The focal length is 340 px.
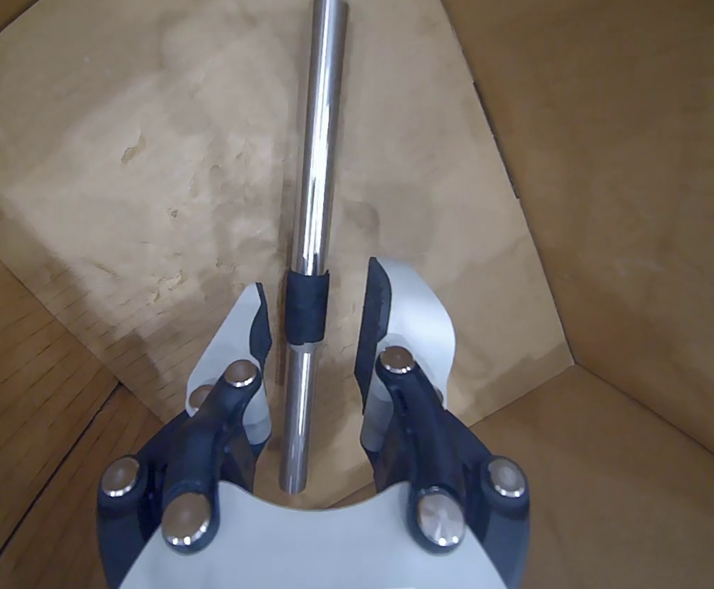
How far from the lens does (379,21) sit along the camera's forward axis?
0.135 meters

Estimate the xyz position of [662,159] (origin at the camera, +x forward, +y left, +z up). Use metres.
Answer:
(0.097, -0.087, 0.037)

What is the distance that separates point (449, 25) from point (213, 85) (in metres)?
0.105

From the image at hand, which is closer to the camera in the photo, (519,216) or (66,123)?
(66,123)

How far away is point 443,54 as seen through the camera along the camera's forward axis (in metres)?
0.145

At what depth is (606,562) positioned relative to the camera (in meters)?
0.148

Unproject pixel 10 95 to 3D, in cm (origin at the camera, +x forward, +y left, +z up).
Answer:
(11.4, 13.9, 8.0)

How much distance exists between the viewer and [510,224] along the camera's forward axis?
0.183 metres

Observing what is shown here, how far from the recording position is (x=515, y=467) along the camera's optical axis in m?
0.077

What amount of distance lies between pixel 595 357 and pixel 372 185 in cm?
15.5

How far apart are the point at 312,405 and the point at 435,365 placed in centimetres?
10.6

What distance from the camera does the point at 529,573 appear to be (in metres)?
0.159

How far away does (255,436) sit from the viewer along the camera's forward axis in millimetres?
90

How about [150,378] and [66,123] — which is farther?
[150,378]

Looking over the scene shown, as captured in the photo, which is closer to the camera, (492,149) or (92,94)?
(92,94)

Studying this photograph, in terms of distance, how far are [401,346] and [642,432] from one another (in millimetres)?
165

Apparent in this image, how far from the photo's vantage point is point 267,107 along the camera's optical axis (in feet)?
0.456

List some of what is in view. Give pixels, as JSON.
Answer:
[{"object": "black band", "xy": [307, 307]}]
